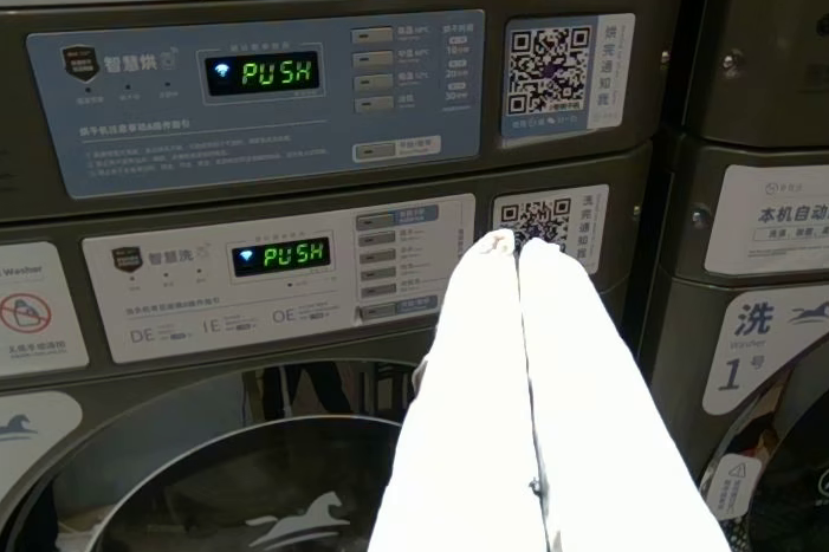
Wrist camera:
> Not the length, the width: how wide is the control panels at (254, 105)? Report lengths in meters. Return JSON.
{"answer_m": 0.10}
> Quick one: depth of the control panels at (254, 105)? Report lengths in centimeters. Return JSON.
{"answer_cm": 50}
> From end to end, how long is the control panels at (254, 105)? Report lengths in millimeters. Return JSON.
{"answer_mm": 279}
